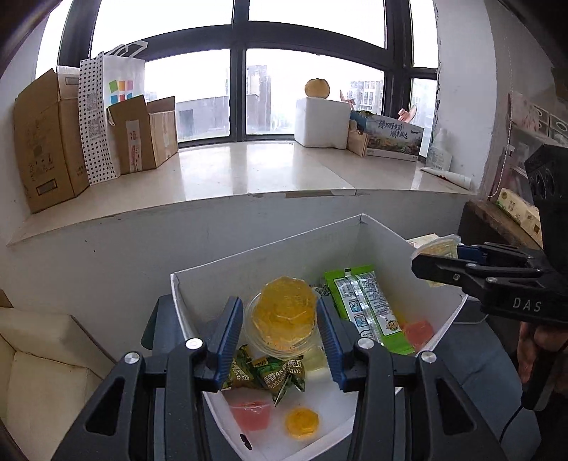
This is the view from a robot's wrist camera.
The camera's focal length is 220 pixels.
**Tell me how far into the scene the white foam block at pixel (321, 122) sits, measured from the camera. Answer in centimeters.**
64.2 centimeters.

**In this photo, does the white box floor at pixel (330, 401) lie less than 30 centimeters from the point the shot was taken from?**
Yes.

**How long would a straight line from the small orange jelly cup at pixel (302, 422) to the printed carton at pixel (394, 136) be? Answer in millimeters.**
852 millimeters.

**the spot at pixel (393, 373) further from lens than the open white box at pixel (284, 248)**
No.

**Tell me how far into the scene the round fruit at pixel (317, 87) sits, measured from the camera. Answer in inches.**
23.9 inches.

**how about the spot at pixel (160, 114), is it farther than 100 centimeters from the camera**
No.

